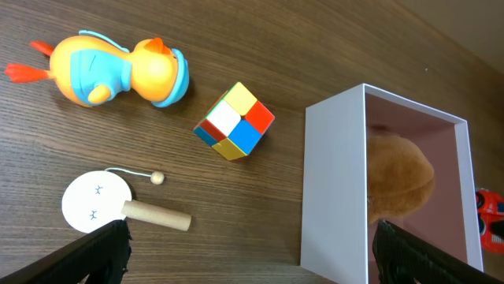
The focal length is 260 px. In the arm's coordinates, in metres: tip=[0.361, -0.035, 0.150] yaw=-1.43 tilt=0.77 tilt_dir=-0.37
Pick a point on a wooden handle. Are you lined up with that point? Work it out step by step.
Wooden handle: pixel (140, 211)
Spot straight below the gripper: (178, 209)
Offset right in the picture ~ -0.032 m
Offset up in the picture ~ -0.002 m
Picture right, in the arm's axes = (cos(yaw), sin(yaw)) = (cos(-1.43), sin(-1.43)) = (0.140, -0.990)
Picture up, in the arm's axes = (-sin(yaw), cos(yaw)) = (0.990, 0.140)
Move = offset right * picture right + offset up * picture up = -0.032 * (0.140, -0.990) + (-0.002) * (0.990, 0.140) = (-0.006, 0.031) m
New position = tip + move = (0.361, -0.035) + (-0.006, 0.031) = (0.355, -0.004) m
Length of the move = sqrt((-0.006)**2 + 0.031**2) = 0.032 m
Lined up (within 0.02 m)? 0.032 >= 0.02, so no
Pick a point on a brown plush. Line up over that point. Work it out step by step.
Brown plush: pixel (399, 166)
Spot straight below the gripper: (178, 209)
Offset right in the picture ~ 0.215 m
Offset up in the picture ~ 0.043 m
Picture right, in the arm's axes = (cos(yaw), sin(yaw)) = (cos(-1.43), sin(-1.43)) = (0.140, -0.990)
Picture up, in the arm's axes = (-sin(yaw), cos(yaw)) = (0.990, 0.140)
Move = offset right * picture right + offset up * picture up = 0.215 * (0.140, -0.990) + 0.043 * (0.990, 0.140) = (0.073, -0.207) m
New position = tip + move = (0.361, -0.035) + (0.073, -0.207) = (0.434, -0.242) m
Length of the move = sqrt(0.073**2 + (-0.207)**2) = 0.219 m
Lined up to begin with (within 0.02 m)? 0.219 >= 0.02, so no
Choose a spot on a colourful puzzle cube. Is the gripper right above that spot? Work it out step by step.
Colourful puzzle cube: pixel (231, 128)
Spot straight below the gripper: (178, 209)
Offset right in the picture ~ 0.035 m
Offset up in the picture ~ 0.071 m
Picture right, in the arm's axes = (cos(yaw), sin(yaw)) = (cos(-1.43), sin(-1.43)) = (0.140, -0.990)
Picture up, in the arm's axes = (-sin(yaw), cos(yaw)) = (0.990, 0.140)
Move = offset right * picture right + offset up * picture up = 0.035 * (0.140, -0.990) + 0.071 * (0.990, 0.140) = (0.075, -0.025) m
New position = tip + move = (0.361, -0.035) + (0.075, -0.025) = (0.436, -0.060) m
Length of the move = sqrt(0.075**2 + (-0.025)**2) = 0.079 m
Lined up (within 0.02 m)? 0.079 >= 0.02, so no
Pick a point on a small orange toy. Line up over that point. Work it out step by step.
Small orange toy: pixel (95, 70)
Spot straight below the gripper: (178, 209)
Offset right in the picture ~ -0.073 m
Offset up in the picture ~ 0.101 m
Picture right, in the arm's axes = (cos(yaw), sin(yaw)) = (cos(-1.43), sin(-1.43)) = (0.140, -0.990)
Picture up, in the arm's axes = (-sin(yaw), cos(yaw)) = (0.990, 0.140)
Move = offset right * picture right + offset up * picture up = -0.073 * (0.140, -0.990) + 0.101 * (0.990, 0.140) = (0.090, 0.086) m
New position = tip + move = (0.361, -0.035) + (0.090, 0.086) = (0.451, 0.051) m
Length of the move = sqrt(0.090**2 + 0.086**2) = 0.124 m
Lined up to begin with (within 0.02 m)? 0.124 >= 0.02, so no
